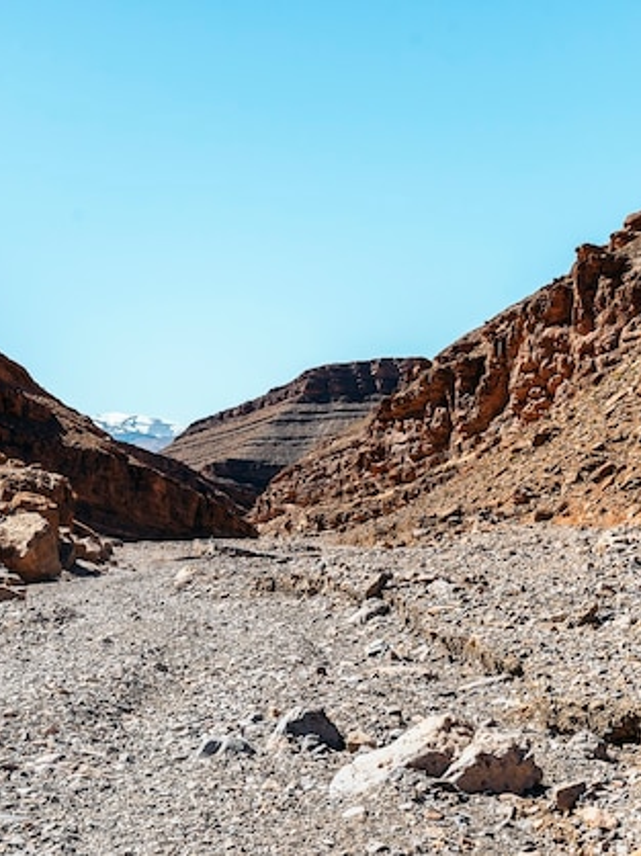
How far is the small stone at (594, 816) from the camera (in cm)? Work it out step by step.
Edge pixels: (577, 814), (617, 820)
Real span ≈ 33.9 cm
Span in pixels = √((617 − 577)² + (820 − 814)²) = 40 px
Focal length ≈ 820 px
Depth = focal length × real span ÷ span in pixels = 820 × 33.9 ÷ 40 = 695.0 cm
